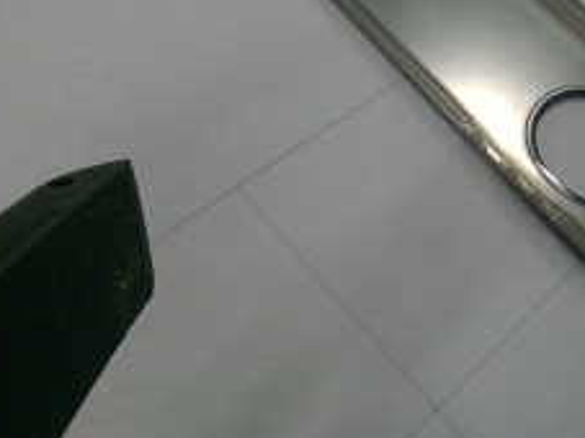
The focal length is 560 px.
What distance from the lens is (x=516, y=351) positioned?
0.527 feet

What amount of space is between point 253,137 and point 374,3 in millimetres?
80

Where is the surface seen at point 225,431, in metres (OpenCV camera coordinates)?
(-0.017, 0.057, 0.154)

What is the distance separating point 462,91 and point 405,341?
0.099 metres

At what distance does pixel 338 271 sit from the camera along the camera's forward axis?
0.570ft

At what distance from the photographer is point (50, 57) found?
21.2 cm

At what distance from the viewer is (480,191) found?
185 millimetres

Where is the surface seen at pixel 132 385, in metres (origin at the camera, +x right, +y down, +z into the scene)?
(-0.042, 0.045, 0.161)

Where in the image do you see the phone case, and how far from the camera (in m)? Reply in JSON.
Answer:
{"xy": [529, 73], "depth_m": 0.208}

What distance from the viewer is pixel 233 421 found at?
0.155 meters

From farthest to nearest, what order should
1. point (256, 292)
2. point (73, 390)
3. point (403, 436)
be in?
point (256, 292)
point (403, 436)
point (73, 390)

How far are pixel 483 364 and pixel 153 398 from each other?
0.093m

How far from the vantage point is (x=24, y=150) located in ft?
0.639

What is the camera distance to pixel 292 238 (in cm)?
17.9

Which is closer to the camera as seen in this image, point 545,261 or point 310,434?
point 310,434

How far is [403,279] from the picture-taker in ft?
0.564

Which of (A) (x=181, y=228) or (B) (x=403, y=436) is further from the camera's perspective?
(A) (x=181, y=228)

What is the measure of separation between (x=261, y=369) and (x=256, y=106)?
0.091m
